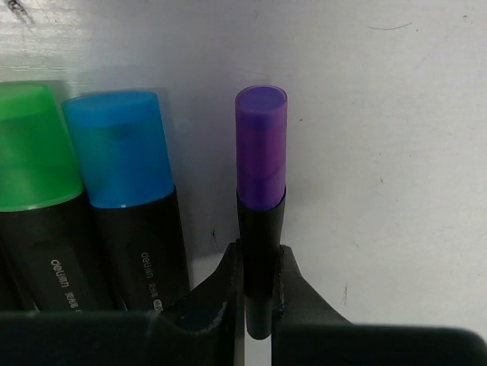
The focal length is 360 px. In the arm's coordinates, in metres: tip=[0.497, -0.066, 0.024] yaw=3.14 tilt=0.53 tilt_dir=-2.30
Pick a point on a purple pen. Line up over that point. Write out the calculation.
Purple pen: pixel (261, 104)
Going straight down, the gripper lands at: (258, 240)
Error right in the picture ≈ -0.007 m
Error up in the picture ≈ 0.065 m
Picture right, in the arm's axes = (cos(yaw), sin(yaw)) = (cos(3.14), sin(3.14)) = (-1.000, 0.002)
Picture up, in the arm's axes = (-sin(yaw), cos(yaw)) = (-0.002, -1.000)
Move = error right × picture right + error up × picture up = -0.007 × (-1.000, 0.002) + 0.065 × (-0.002, -1.000) = (0.007, -0.065) m
New position = tip + move = (0.497, -0.066) + (0.007, -0.065) = (0.504, -0.131) m
Distance to move = √(0.007² + (-0.065)²) = 0.065 m
Already lined up (within 0.02 m)? 0.065 ≥ 0.02, so no
